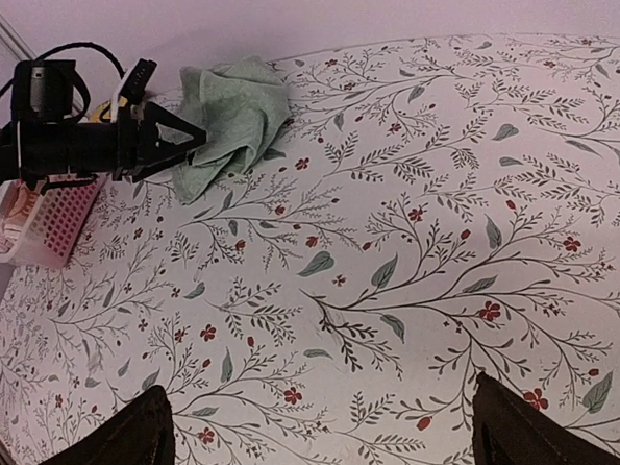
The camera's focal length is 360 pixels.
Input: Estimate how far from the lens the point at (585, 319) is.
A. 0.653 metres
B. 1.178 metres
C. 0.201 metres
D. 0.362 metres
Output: C. 0.201 metres
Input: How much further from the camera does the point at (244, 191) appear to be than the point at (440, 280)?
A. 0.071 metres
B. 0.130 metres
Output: B. 0.130 metres
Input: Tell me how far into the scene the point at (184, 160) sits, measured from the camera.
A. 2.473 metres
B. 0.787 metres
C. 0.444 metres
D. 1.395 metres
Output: C. 0.444 metres
